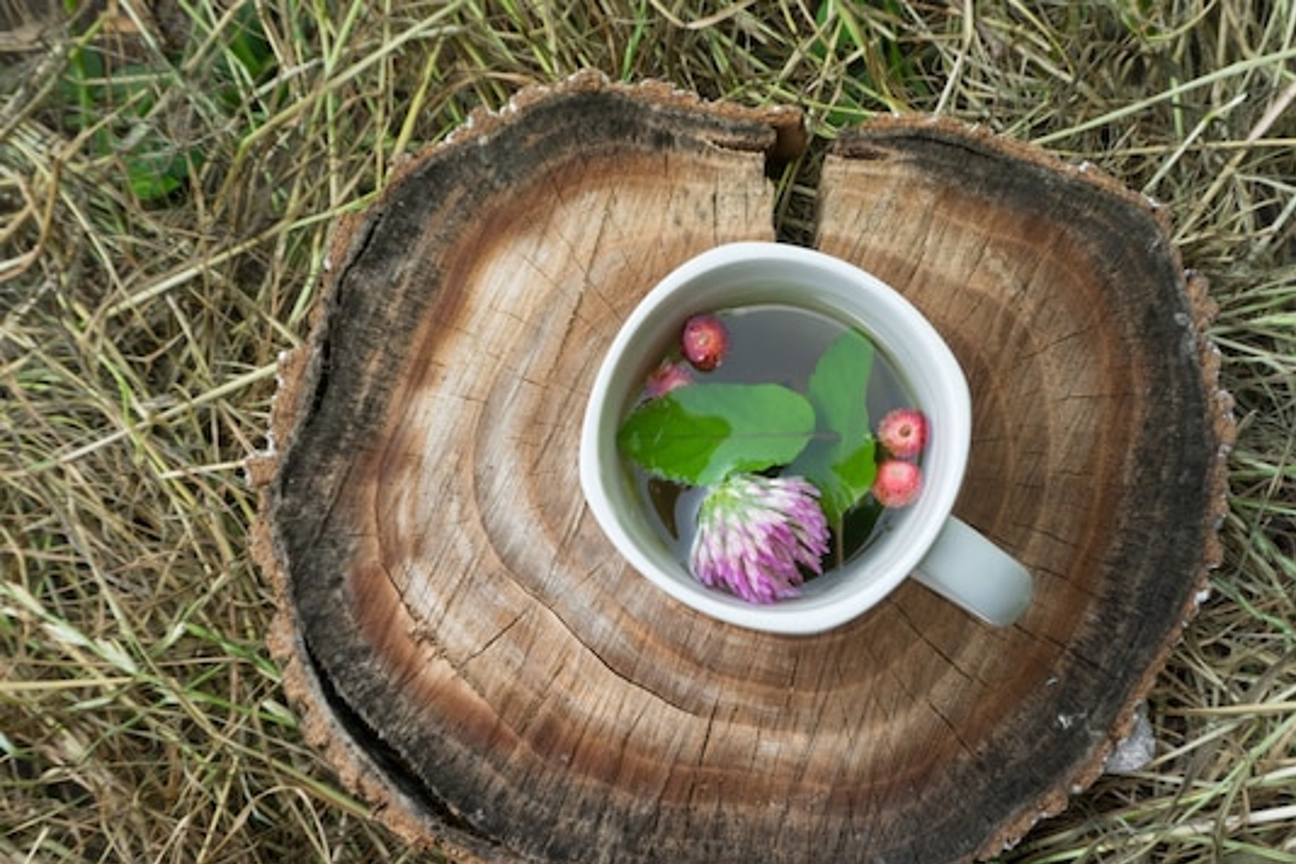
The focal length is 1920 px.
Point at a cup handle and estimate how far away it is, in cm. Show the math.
Position in the image: (976, 576)
Endpoints: (933, 547), (1027, 607)
Apparent size = √((1027 - 933)² + (607 - 547)²) = 112 px
True size ≈ 2.4 cm
Distance = focal length × true size / apparent size = 1920 × 2.4 / 112 = 41.1 cm
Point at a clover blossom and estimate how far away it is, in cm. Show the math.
Position in the image: (758, 537)
Endpoints: (690, 566), (821, 508)
Apparent size = √((821 - 690)² + (566 - 508)²) = 143 px
True size ≈ 3.4 cm
Distance = focal length × true size / apparent size = 1920 × 3.4 / 143 = 45.7 cm
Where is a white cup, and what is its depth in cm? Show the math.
Position in the image: (925, 384)
Endpoints: (634, 311), (1022, 612)
Apparent size = √((1022 - 634)² + (612 - 311)²) = 491 px
True size ≈ 10.8 cm
Distance = focal length × true size / apparent size = 1920 × 10.8 / 491 = 42.2 cm
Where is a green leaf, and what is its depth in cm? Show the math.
Position in the image: (717, 430)
Endpoints: (617, 442), (814, 418)
Apparent size = √((814 - 617)² + (442 - 418)²) = 198 px
True size ≈ 4.7 cm
Distance = focal length × true size / apparent size = 1920 × 4.7 / 198 = 45.6 cm
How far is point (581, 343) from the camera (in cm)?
46.7
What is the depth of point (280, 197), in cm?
55.5
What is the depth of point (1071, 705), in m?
0.478
